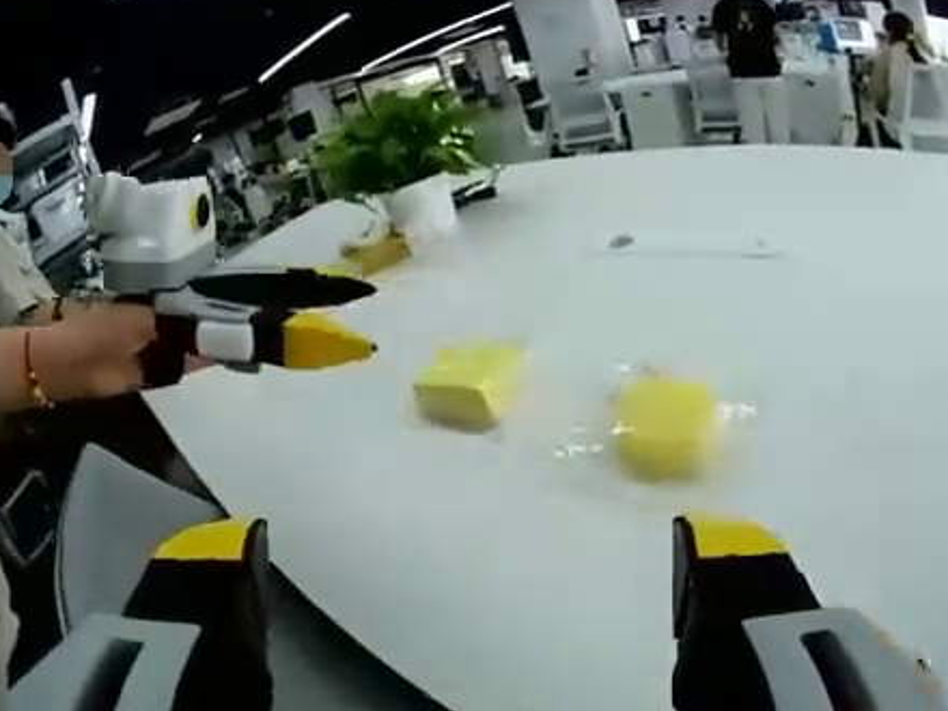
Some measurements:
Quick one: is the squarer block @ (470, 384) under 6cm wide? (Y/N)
N
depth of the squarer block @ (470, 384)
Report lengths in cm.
40.2cm
